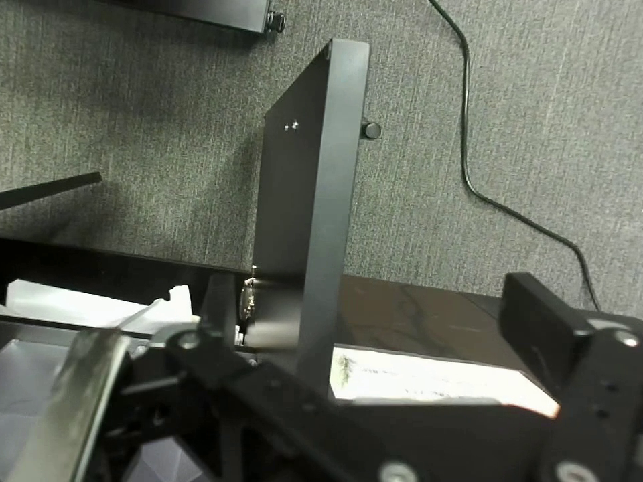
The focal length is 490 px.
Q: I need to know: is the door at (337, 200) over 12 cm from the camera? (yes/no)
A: Yes.
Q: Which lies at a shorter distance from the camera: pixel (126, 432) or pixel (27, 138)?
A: Pixel (126, 432).
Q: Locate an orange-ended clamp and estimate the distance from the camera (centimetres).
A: Can't see any orange-ended clamp.
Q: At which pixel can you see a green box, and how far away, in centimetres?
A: No green box in view.
